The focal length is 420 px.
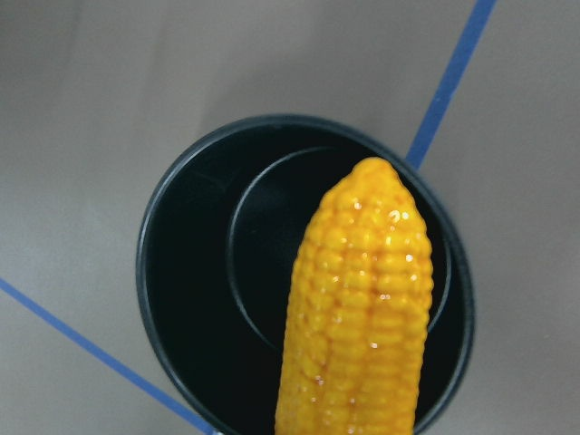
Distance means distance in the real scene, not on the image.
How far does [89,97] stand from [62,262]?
148 millimetres

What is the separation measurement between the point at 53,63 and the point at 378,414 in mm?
371

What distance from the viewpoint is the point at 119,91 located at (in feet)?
1.087

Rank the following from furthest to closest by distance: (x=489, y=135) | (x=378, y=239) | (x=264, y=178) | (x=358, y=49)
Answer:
1. (x=264, y=178)
2. (x=358, y=49)
3. (x=489, y=135)
4. (x=378, y=239)

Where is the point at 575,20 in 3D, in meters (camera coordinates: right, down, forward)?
(0.149, -0.102, 0.217)

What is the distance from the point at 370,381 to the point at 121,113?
28.5 centimetres

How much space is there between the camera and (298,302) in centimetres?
15.4

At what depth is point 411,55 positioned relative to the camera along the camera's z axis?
9.79 inches

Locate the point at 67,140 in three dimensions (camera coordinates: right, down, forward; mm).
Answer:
(-190, -64, 357)

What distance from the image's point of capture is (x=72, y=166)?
0.358m

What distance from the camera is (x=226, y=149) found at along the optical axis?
0.733ft

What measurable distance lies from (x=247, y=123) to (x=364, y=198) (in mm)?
75

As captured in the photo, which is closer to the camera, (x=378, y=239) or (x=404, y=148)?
(x=378, y=239)

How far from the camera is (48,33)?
0.352 meters

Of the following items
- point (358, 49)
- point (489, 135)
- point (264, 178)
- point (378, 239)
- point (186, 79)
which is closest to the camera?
point (378, 239)

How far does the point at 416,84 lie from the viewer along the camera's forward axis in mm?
249

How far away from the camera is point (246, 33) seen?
0.287m

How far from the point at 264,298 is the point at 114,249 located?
5.64 inches

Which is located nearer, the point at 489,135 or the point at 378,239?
the point at 378,239

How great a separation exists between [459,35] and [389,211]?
14.8cm

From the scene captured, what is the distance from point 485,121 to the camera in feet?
0.781

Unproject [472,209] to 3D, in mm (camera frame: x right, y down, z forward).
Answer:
(107, -4, 245)

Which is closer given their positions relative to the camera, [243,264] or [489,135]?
[489,135]
